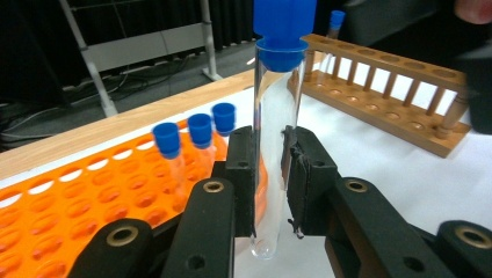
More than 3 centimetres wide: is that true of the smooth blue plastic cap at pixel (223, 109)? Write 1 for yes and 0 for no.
0
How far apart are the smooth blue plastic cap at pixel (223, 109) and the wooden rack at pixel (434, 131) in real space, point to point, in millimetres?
282 millimetres
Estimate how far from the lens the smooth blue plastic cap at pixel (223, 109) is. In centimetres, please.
17.0 centimetres
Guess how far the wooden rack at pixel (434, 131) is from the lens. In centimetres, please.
30.7 centimetres
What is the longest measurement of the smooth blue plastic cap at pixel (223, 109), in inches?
0.9 inches
